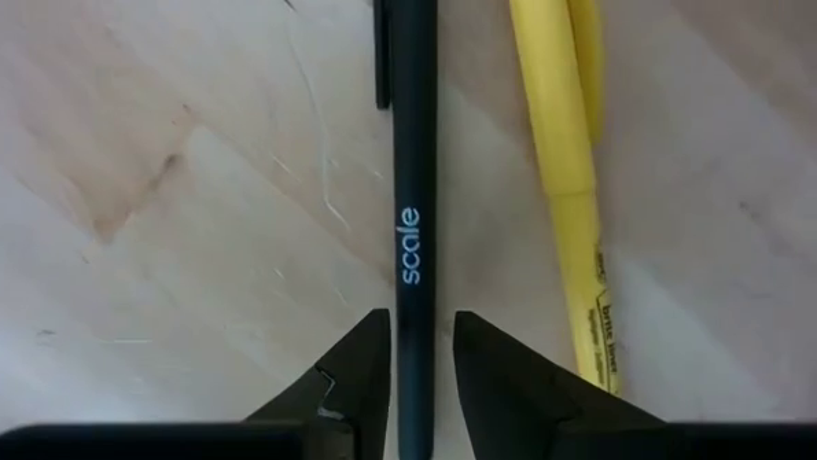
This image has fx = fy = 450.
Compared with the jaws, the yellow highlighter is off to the right.
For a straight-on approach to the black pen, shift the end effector 0 inches to the left and 2 inches up.
